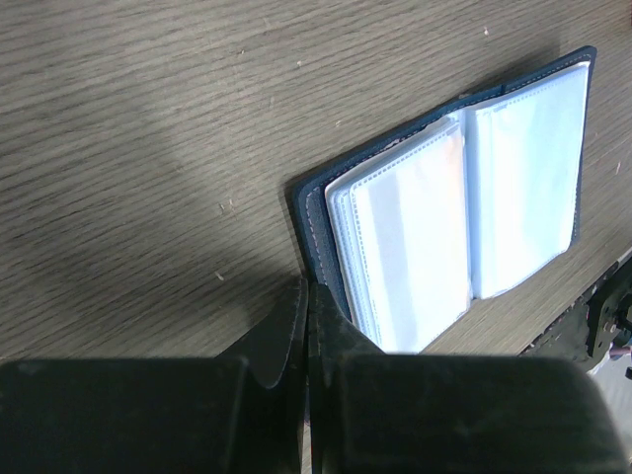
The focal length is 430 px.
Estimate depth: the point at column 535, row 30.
183 mm

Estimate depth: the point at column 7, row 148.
90 mm

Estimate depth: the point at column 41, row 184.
96 mm

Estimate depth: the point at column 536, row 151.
182 mm

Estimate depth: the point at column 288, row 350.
86 mm

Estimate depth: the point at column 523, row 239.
199 mm

